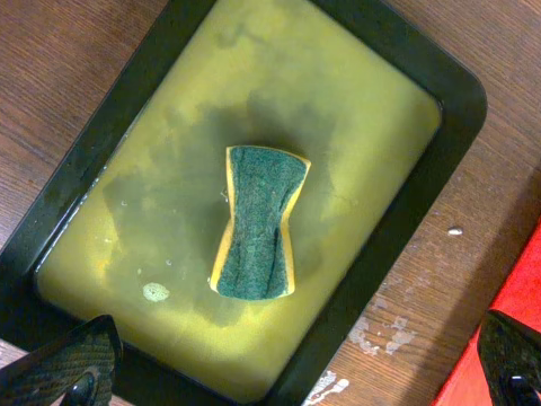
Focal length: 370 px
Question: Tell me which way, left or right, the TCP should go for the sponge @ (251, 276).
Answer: Left

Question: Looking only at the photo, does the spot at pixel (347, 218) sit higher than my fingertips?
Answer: Yep

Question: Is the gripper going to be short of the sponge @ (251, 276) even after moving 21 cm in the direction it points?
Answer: Nope

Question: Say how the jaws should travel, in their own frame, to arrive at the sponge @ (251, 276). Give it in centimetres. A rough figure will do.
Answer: 3 cm left / 6 cm down / 10 cm forward

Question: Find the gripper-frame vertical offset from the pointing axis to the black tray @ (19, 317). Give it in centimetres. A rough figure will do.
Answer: 8 cm down

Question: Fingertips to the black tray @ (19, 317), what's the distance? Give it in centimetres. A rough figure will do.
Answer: 19 cm

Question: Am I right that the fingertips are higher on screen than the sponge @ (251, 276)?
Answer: Nope

